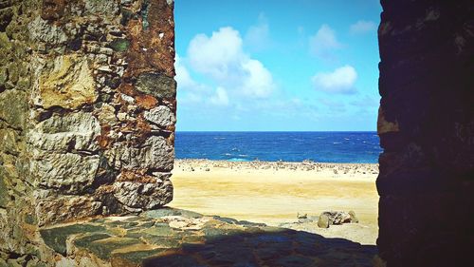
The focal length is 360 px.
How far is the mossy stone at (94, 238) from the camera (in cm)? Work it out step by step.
Edge pixels: (76, 245), (105, 233)
Physical size ≈ 27.2 cm
Size in the image = √((105 - 76)² + (245 - 233)²) = 31 px
Depth = focal length · physical size / size in the image = 360 · 27.2 / 31 = 315.9 cm
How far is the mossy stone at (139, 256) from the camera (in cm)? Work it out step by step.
Edge pixels: (113, 257), (165, 250)
Physical size ≈ 38.9 cm
Size in the image = √((165 - 113)² + (257 - 250)²) = 52 px
Depth = focal length · physical size / size in the image = 360 · 38.9 / 52 = 269.3 cm
